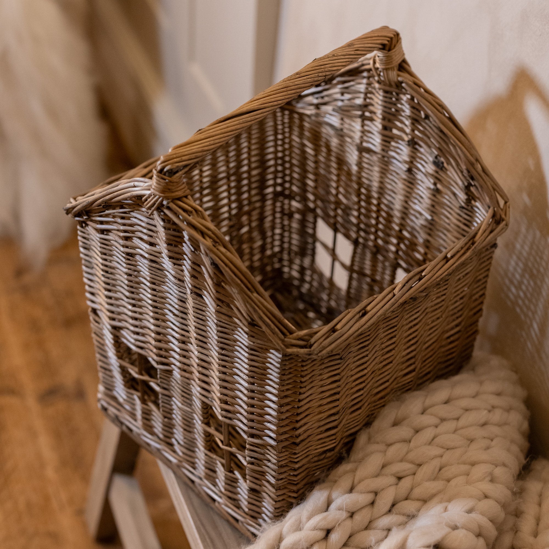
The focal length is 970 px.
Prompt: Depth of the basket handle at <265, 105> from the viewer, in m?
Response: Approx. 0.83 m

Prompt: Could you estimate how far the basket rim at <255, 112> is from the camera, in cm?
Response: Approx. 82 cm

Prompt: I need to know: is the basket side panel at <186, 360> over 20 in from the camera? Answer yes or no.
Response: Yes

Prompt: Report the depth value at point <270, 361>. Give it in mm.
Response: Approx. 801 mm

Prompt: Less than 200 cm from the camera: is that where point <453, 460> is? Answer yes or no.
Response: Yes

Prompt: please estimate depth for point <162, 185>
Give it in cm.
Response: Approx. 77 cm

